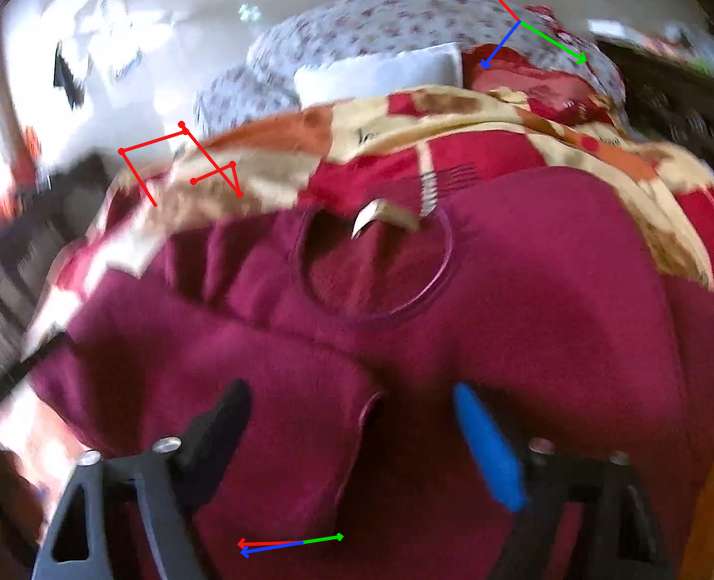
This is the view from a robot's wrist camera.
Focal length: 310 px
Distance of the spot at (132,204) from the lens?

Approximately 419 mm.

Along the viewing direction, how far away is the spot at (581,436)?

Depth: 82 mm.

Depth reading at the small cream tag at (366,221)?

Maybe 194 mm.

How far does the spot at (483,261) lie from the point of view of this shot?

Close to 142 mm.

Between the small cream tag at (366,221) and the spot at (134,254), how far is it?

Straight line: 229 mm.

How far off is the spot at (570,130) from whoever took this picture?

About 348 mm from the camera.

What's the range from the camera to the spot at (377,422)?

Estimated at 111 mm.

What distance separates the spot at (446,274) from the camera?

I'd estimate 142 mm.

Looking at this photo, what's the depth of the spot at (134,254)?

Estimated at 238 mm.

